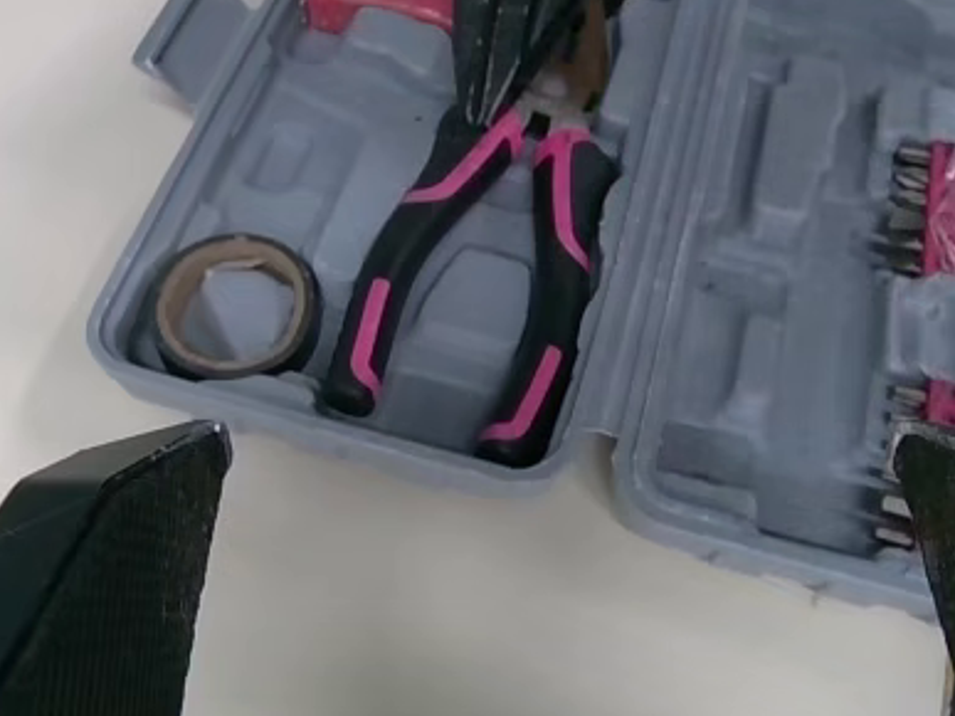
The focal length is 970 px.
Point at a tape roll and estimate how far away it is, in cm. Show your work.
Location: (220, 255)
Opposite edges: (151, 307), (319, 307)
Apparent size = 319 - 151 = 168 px
Real size ≈ 4.1 cm
Depth = focal length * real size / apparent size = 970 * 4.1 / 168 = 23.7 cm
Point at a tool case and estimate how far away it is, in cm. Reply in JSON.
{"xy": [748, 337], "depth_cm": 24.7}
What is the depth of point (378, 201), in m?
0.26
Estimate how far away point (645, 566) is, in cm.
22.3
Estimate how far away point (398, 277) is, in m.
0.24
